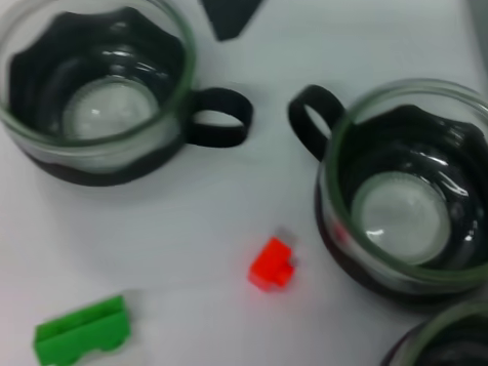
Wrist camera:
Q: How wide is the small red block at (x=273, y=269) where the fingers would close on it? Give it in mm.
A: Roughly 15 mm.
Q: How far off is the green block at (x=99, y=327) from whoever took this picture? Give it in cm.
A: Roughly 21.8 cm.
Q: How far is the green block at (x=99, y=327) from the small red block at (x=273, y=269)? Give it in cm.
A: Roughly 6.4 cm.
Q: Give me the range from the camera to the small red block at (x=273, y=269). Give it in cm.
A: Roughly 22.9 cm.
